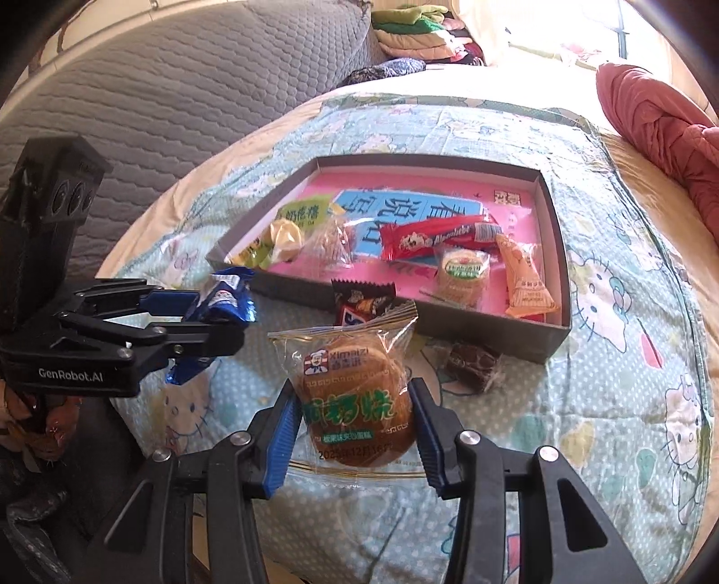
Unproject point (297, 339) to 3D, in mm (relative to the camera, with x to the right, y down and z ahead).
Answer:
(-25, 11, 115)

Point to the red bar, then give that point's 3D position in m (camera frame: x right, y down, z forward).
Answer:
(443,237), at (0.067, -0.059, 0.199)

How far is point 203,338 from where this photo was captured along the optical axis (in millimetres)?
123

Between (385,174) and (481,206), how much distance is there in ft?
0.45

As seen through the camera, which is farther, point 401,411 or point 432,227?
point 432,227

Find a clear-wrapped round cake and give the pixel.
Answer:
(359, 399)

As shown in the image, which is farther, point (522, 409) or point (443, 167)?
point (443, 167)

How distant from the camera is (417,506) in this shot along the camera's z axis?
116mm

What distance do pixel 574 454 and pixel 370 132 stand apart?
1.796 ft

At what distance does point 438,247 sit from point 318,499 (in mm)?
187

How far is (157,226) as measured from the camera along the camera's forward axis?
403mm

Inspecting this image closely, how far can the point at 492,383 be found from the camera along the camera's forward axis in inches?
5.70

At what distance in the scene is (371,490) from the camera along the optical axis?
127 millimetres

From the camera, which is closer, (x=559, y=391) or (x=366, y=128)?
(x=559, y=391)

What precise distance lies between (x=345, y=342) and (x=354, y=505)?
9.3 cm

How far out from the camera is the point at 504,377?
148mm

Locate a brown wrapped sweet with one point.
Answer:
[473, 364]

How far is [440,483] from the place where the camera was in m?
0.06

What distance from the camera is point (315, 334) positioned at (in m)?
0.11

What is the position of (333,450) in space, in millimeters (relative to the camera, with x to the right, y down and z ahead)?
(-8, 51, 94)
